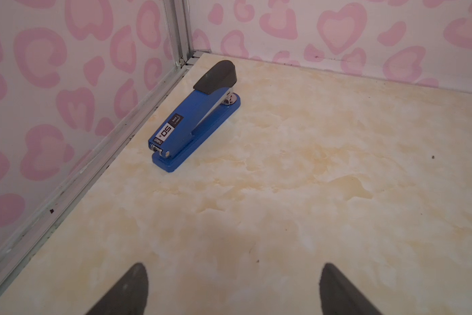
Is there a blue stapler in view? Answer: Yes
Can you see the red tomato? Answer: No
